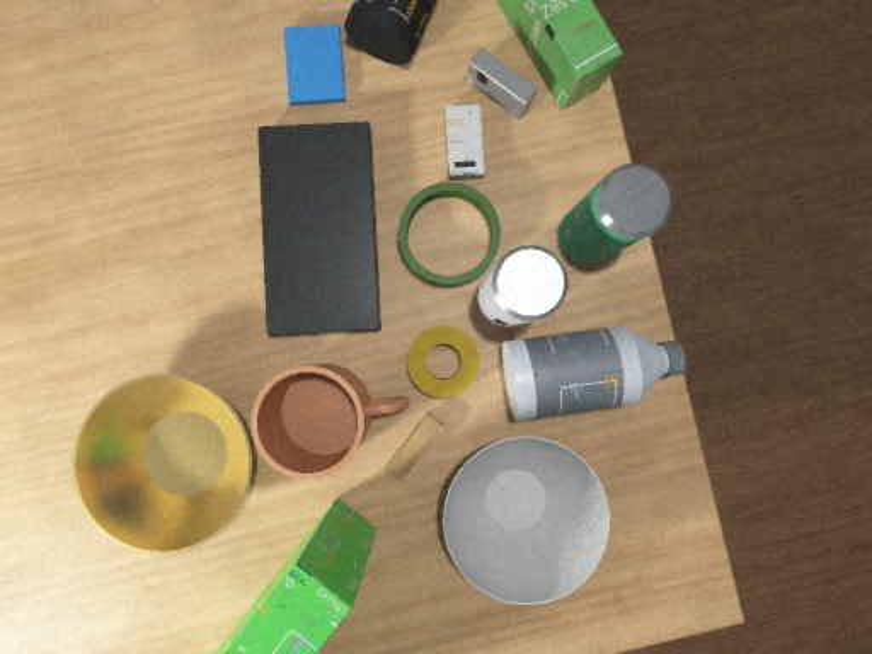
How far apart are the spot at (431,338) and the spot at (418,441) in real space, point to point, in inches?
4 in
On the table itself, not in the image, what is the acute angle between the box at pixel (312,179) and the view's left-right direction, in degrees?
87°
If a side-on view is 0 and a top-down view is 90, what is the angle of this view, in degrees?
89°
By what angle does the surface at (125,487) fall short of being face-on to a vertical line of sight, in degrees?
51°
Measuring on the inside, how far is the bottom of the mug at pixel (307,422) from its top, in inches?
3 in
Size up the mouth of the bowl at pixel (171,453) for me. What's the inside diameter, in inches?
6 in
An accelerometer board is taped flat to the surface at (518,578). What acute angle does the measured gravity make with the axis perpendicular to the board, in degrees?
59°
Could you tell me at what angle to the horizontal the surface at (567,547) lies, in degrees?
56°
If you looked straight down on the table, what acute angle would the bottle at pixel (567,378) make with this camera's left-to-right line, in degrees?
8°
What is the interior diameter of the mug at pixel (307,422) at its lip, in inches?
3 in
